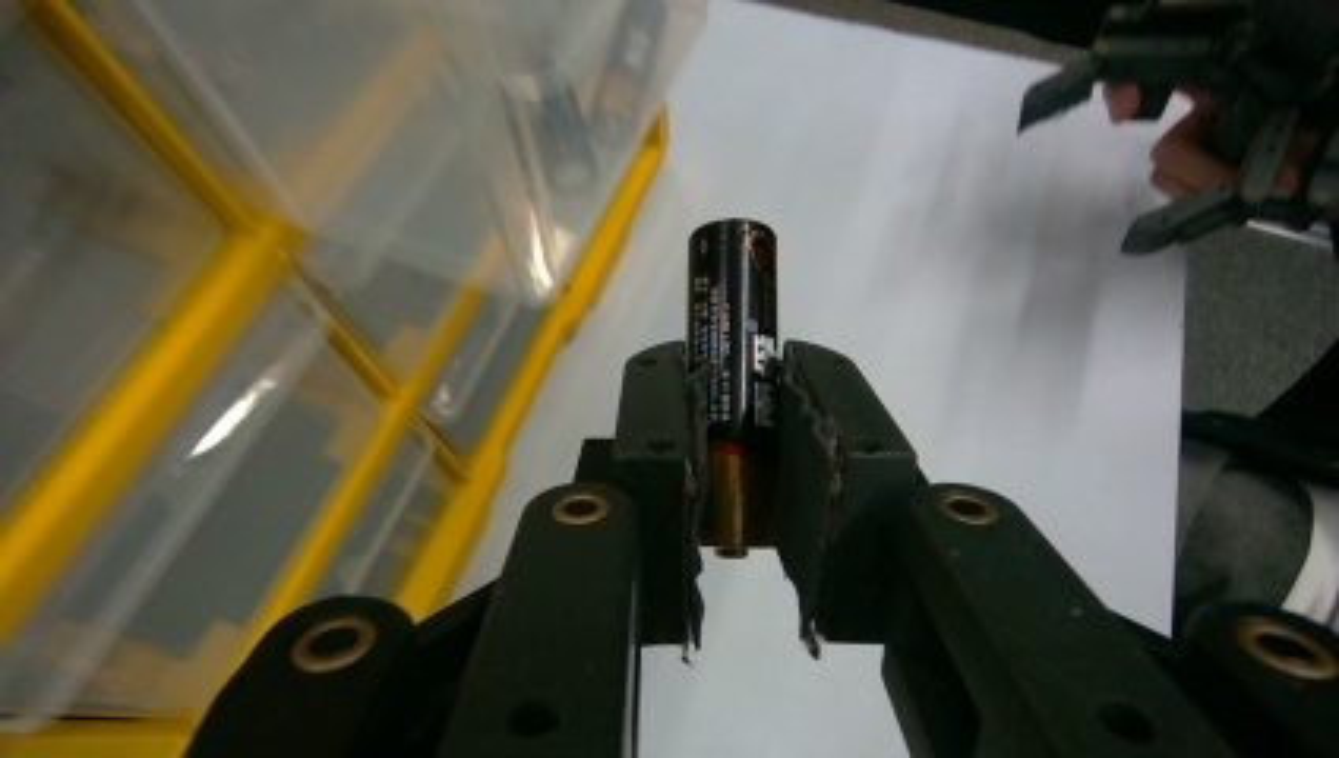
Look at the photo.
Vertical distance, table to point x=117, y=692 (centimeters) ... 15.8
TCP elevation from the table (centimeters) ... 24.5
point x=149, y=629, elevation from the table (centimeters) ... 16.1
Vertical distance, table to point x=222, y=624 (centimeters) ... 13.3
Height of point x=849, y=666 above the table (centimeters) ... 0.0
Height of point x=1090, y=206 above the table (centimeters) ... 0.0
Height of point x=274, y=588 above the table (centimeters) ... 12.0
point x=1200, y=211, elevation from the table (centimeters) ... 11.8
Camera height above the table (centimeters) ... 34.8
